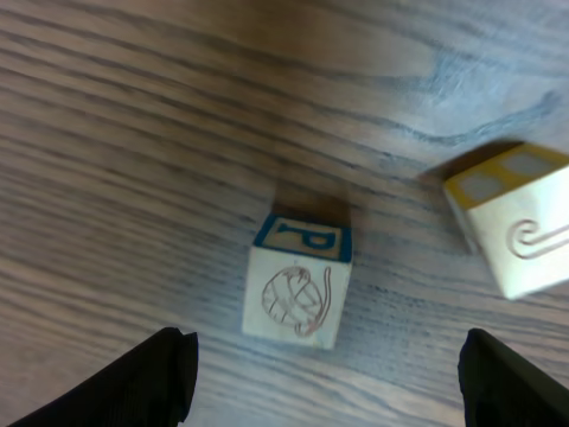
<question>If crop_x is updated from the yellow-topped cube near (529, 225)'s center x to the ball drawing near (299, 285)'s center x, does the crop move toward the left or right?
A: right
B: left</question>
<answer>B</answer>
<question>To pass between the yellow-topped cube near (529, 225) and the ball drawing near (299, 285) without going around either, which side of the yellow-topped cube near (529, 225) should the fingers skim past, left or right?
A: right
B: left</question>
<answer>B</answer>
